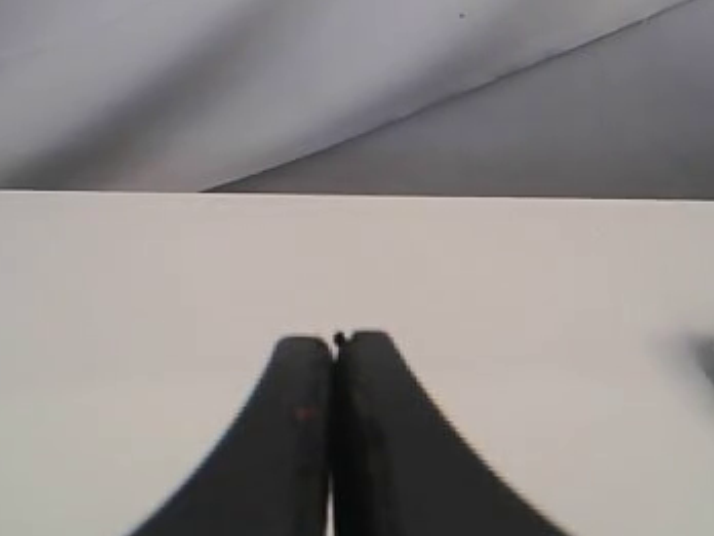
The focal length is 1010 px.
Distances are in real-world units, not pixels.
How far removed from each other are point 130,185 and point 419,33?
1.018 feet

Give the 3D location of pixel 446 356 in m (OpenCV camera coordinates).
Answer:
(0.047, 0.046, 0.540)

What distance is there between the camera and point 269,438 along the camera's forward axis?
9.1 cm

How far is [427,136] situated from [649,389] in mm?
505

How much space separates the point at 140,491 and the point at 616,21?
2.284 ft

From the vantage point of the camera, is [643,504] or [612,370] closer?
[643,504]

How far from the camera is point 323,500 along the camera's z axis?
84 millimetres

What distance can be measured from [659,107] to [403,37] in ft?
0.906

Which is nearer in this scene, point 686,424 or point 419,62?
point 686,424

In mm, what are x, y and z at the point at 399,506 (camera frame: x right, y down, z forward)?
(3, 18, 81)

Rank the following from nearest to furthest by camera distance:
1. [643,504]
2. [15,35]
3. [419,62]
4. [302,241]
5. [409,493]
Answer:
[409,493], [643,504], [302,241], [15,35], [419,62]

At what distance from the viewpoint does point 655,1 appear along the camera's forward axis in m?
0.947

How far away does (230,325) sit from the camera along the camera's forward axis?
557 mm

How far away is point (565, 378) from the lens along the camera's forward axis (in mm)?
528

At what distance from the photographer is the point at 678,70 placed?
990mm

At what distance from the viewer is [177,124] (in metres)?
0.932

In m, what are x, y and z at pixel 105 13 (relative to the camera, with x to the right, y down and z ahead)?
(-0.221, -0.223, 0.868)

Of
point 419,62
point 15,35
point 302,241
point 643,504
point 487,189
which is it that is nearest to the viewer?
point 643,504

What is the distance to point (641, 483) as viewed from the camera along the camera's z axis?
458 millimetres

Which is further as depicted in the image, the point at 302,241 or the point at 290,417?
the point at 302,241

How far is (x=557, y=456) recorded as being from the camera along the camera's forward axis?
0.472 meters

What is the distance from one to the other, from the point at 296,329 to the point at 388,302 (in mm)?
61

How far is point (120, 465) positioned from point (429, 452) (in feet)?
1.265
